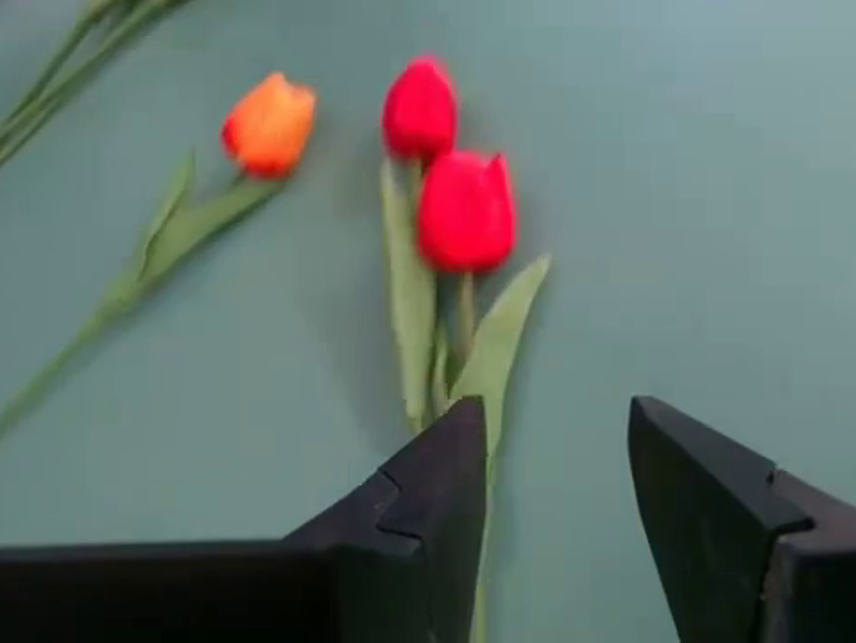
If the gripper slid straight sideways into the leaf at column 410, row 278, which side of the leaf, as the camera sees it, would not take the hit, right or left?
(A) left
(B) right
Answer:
(A)
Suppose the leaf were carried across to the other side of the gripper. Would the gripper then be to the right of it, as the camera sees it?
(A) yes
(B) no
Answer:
(B)
